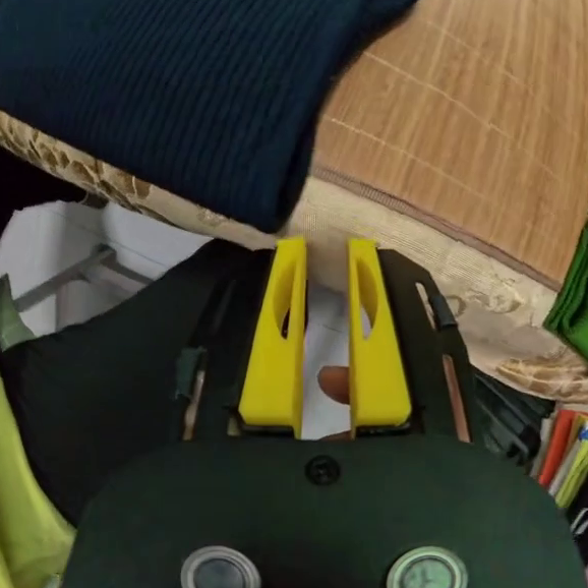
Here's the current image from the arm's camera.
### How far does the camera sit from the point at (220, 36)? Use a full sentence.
Looking through the camera, the point at (220, 36) is about 156 millimetres away.

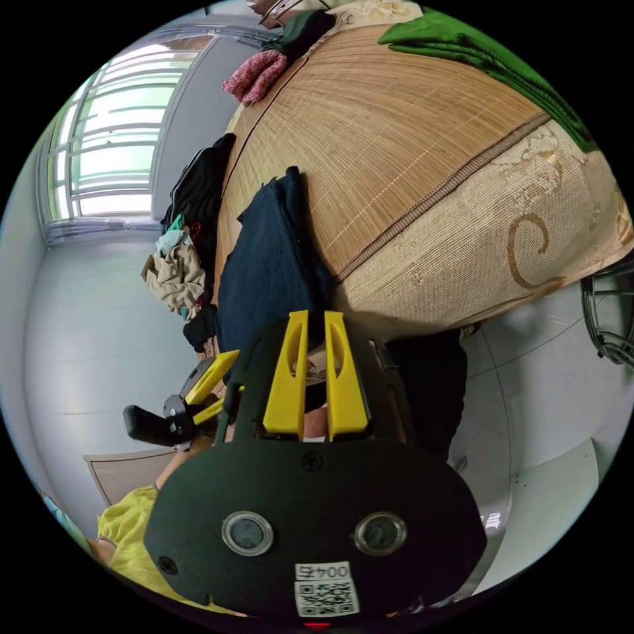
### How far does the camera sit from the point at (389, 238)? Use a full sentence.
Looking through the camera, the point at (389, 238) is about 155 millimetres away.

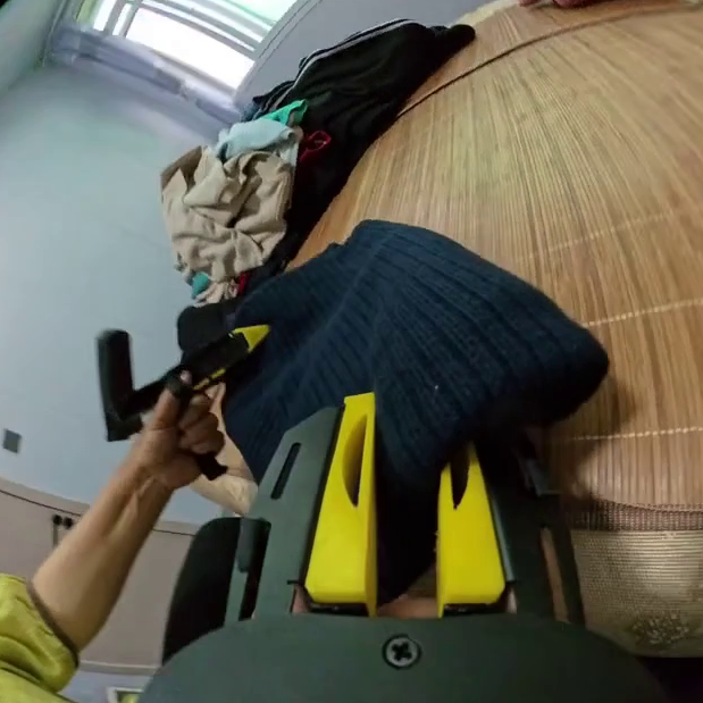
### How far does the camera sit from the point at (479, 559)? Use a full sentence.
Looking through the camera, the point at (479, 559) is about 55 millimetres away.

